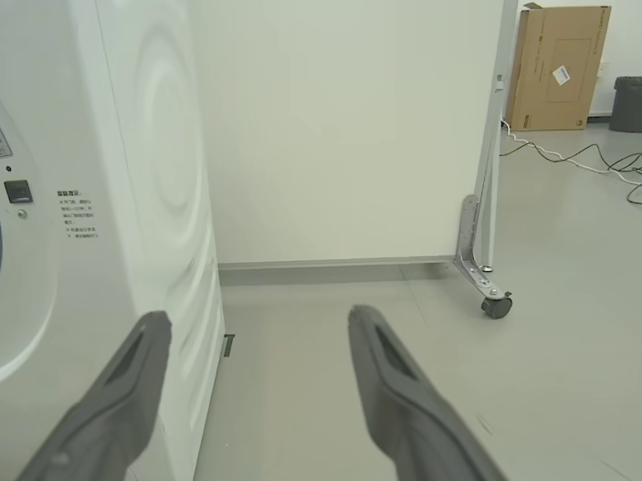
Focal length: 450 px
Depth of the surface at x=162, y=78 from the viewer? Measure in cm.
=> roughly 54cm
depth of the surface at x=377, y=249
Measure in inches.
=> roughly 46in
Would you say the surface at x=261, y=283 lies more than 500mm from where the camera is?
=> yes
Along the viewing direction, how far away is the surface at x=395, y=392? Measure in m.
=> roughly 0.09m
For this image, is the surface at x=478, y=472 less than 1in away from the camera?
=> no
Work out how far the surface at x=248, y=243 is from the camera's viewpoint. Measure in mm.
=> roughly 1125mm
